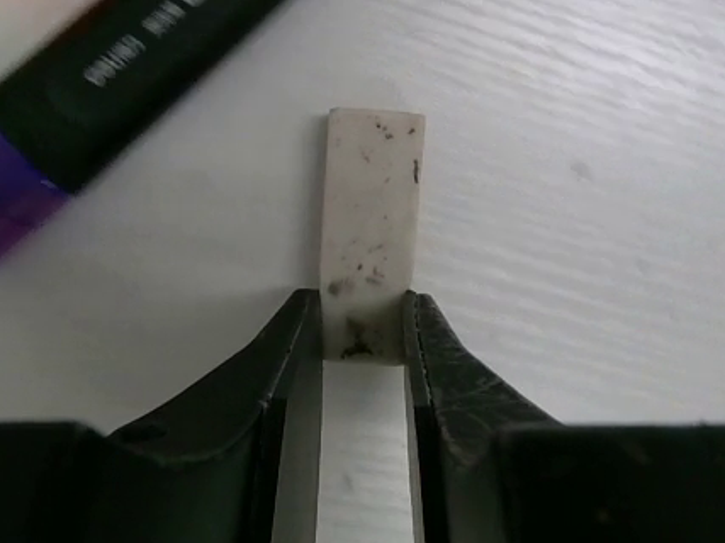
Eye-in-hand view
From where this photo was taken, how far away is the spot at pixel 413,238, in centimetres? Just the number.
14.6

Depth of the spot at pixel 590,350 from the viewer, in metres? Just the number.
0.162

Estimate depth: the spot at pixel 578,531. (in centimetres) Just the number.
3.1

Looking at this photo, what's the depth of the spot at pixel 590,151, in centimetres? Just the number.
15.3

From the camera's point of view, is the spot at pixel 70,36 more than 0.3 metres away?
no

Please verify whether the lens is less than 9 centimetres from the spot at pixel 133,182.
no

